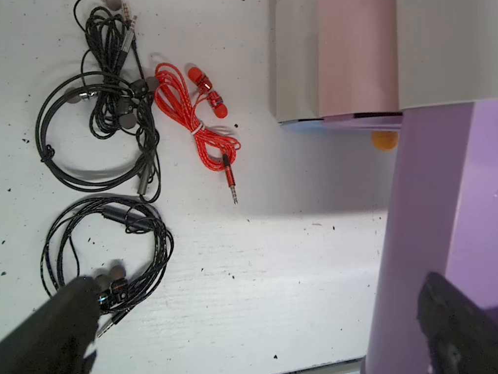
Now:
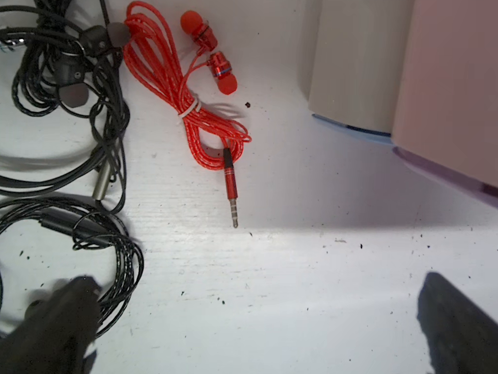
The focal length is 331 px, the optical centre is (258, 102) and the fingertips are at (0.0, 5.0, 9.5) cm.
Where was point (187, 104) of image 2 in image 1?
[196, 126]
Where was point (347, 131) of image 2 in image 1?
[301, 127]
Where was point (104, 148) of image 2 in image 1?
[145, 157]
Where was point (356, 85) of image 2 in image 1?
[299, 94]
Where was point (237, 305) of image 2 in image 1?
[244, 279]
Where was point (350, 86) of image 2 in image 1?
[296, 95]
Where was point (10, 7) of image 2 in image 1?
[92, 72]
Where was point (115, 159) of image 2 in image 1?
[151, 165]
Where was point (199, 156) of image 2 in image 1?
[206, 161]
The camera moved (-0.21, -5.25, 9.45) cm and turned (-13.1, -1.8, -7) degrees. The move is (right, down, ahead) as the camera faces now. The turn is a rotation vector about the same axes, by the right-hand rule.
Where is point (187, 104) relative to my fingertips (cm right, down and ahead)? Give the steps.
Same point in image 1: (196, 126)
Lens distortion: small
With the camera's turn undone = (196, 126) rotated by (13.1, 1.8, 7) degrees = (208, 43)
Disparity in y = 43 - 104 = -61 px
Pixels from centre = 43 - 102 = -59 px
Depth = (focal length * move down - pixels from centre * move ahead) / disparity = (331 * (-5.25) - (-59) * 9.45) / (-61) = (-1737.75 - (-557.55)) / (-61) = -1180.2 / (-61) = 19.3 cm
Right of the camera = (x - centre x) * depth / focal length = (187 - 258) * 19.3 / 331 = -4.1 cm
Down from the camera = (y - centre y) * depth / focal length = (104 - 102) * 19.3 / 331 = 0.1 cm
From the fingertips = (right, down, depth) - fingertips = (-4.1, 0.1, 19.3) - (0.0, 5.0, 9.5) = (-4.1, -4.9, 9.8) cm
Between the fingers? no
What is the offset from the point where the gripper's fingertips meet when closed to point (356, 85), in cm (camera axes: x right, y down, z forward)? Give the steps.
Same point in image 1: (299, 94)
Lens distortion: small
With the camera's turn undone = (299, 94) rotated by (13.1, 1.8, 7) degrees = (316, 22)
Disparity in y = 22 - 85 = -63 px
Pixels from centre = 22 - 102 = -80 px
Depth = (focal length * move down - pixels from centre * move ahead) / disparity = (331 * (-5.25) - (-80) * 9.45) / (-63) = (-1737.75 - (-756)) / (-63) = -981.75 / (-63) = 15.6 cm
Right of the camera = (x - centre x) * depth / focal length = (356 - 258) * 15.6 / 331 = 4.6 cm
Down from the camera = (y - centre y) * depth / focal length = (85 - 102) * 15.6 / 331 = -0.8 cm
From the fingertips = (right, down, depth) - fingertips = (4.6, -0.8, 15.6) - (0.0, 5.0, 9.5) = (4.6, -5.8, 6.1) cm
Between the fingers? no
